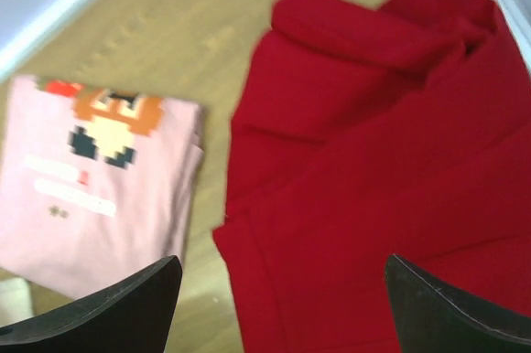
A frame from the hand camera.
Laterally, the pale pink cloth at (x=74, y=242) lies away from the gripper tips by 21.4 cm to the left.
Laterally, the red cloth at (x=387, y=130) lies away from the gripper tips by 6.7 cm to the right.
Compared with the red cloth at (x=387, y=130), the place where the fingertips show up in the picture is lower.
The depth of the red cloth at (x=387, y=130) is 23.5 cm.
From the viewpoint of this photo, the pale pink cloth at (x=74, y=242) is 35.6 cm away.
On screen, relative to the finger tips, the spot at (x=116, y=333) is lower.
